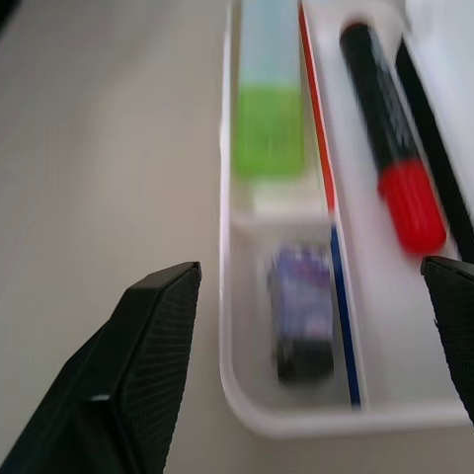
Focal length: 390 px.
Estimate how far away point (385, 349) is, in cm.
12.9
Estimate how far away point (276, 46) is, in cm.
16.3
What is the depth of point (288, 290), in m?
0.116
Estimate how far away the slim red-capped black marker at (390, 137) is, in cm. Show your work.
Real size ≈ 1.6 cm
Endpoints: (371, 145), (410, 131)
Apparent size = √((410 - 371)² + (145 - 131)²) = 41 px
Distance from the camera = focal length × real size / apparent size = 390 × 1.6 / 41 = 15.2 cm
